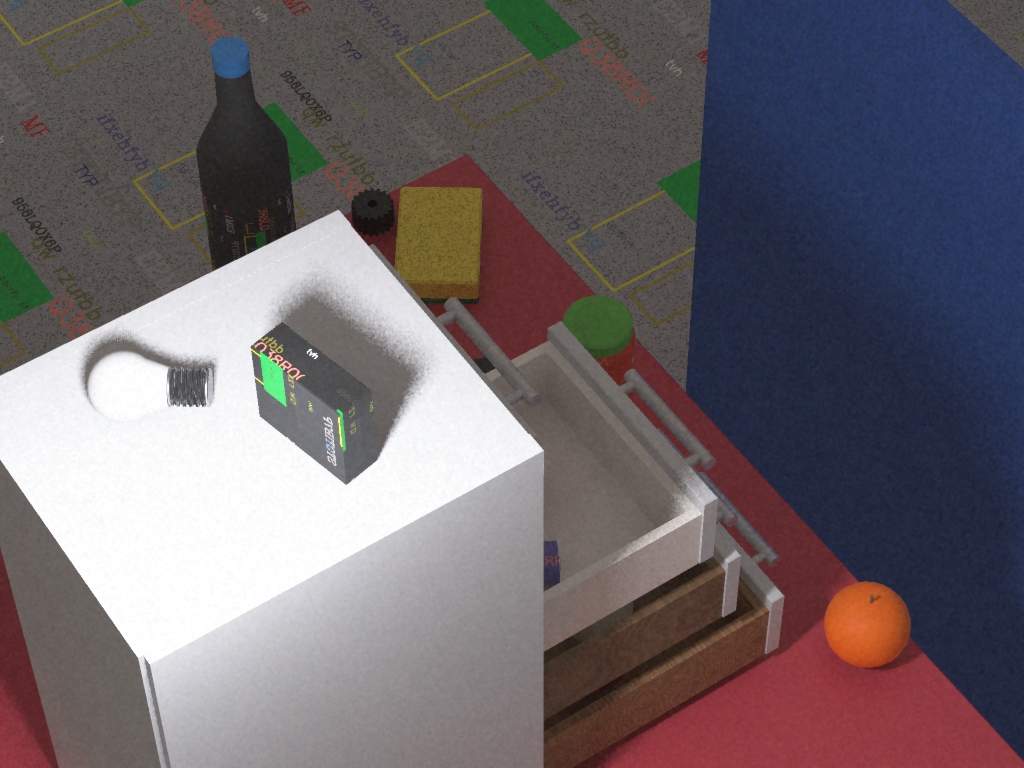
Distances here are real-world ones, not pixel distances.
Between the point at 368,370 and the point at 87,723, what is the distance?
13.37 inches

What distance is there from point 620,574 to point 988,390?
0.677 m

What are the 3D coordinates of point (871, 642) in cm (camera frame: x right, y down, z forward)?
(28.0, 20.1, 216.2)

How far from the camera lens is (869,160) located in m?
2.521

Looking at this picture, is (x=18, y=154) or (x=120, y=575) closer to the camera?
(x=120, y=575)

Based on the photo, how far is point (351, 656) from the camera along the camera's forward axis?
177.4 centimetres

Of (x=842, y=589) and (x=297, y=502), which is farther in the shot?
(x=842, y=589)

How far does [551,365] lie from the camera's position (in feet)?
6.803

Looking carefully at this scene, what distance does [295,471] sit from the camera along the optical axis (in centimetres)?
173.2

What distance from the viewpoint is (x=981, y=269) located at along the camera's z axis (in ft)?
8.006

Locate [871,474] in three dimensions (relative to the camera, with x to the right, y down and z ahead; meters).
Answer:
(0.363, 0.091, 2.807)

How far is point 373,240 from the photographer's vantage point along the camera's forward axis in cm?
249.1

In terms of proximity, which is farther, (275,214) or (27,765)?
(275,214)

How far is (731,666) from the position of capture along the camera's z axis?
2.176m

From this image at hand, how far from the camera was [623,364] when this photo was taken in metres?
2.263

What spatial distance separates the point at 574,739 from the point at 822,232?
739mm

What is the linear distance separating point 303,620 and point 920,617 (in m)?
1.278
